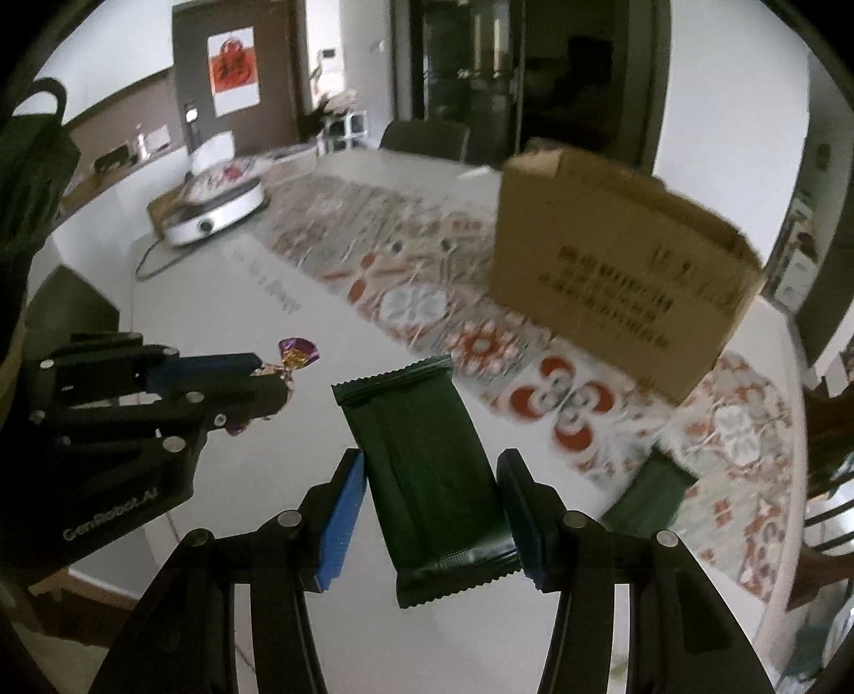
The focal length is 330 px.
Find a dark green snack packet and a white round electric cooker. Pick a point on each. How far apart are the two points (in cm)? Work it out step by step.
Dark green snack packet: at (422, 454), depth ≈ 11.0 cm
White round electric cooker: at (214, 209), depth ≈ 47.9 cm
Offset in the image plane ≈ 53.6 cm
Depth offset = 47.9 - 11.0 = 36.9 cm
Straight-line distance = sqrt(offset in the image plane^2 + depth offset^2) = sqrt(53.6^2 + 36.9^2) = 65.1 cm
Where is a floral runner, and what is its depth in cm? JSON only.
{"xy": [427, 299], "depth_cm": 34.8}
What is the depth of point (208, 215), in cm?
47.2
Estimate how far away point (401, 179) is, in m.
0.668
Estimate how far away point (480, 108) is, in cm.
137.6
